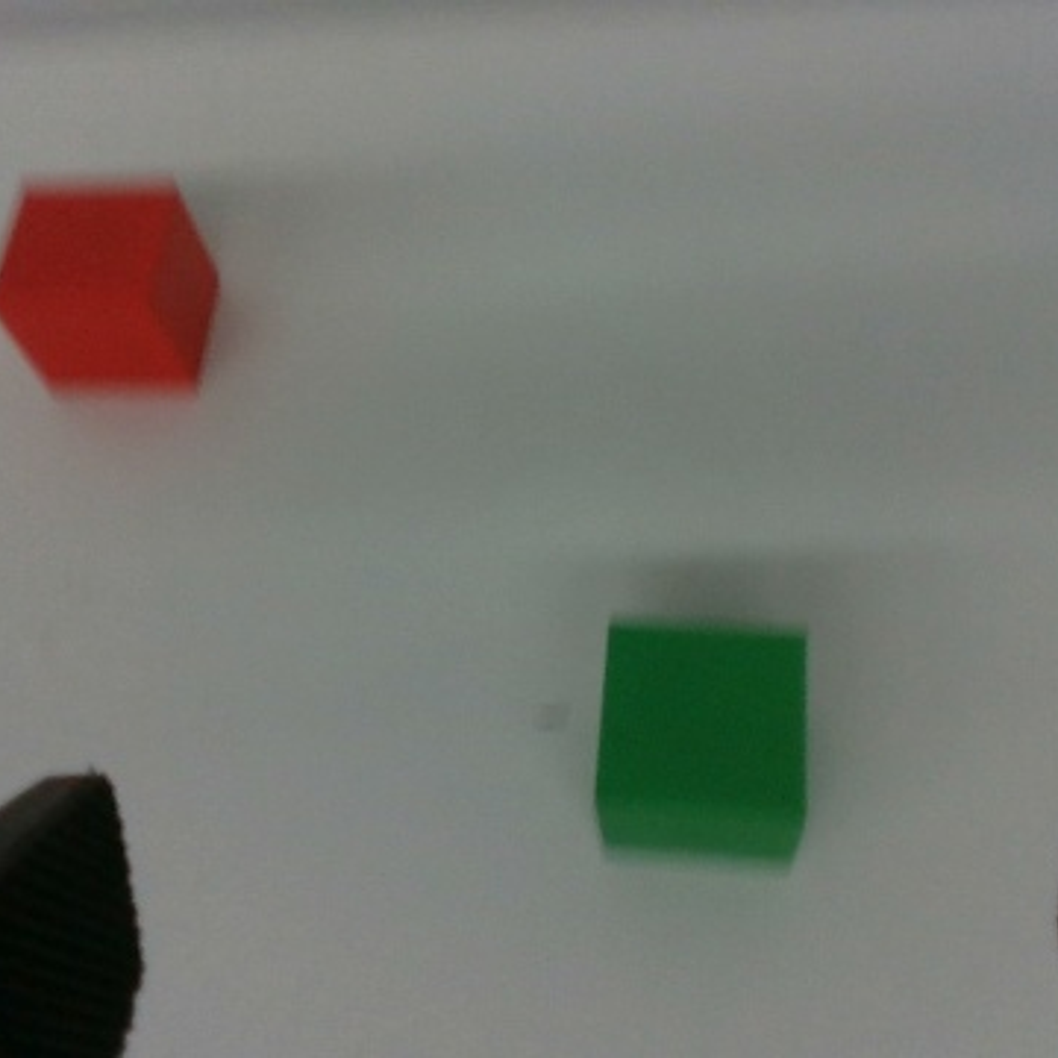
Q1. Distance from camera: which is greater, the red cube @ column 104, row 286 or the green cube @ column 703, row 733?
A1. the red cube

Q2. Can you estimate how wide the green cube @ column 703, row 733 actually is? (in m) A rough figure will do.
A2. approx. 0.05 meters

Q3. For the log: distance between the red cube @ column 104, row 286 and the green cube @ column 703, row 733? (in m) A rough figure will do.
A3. approx. 0.22 meters

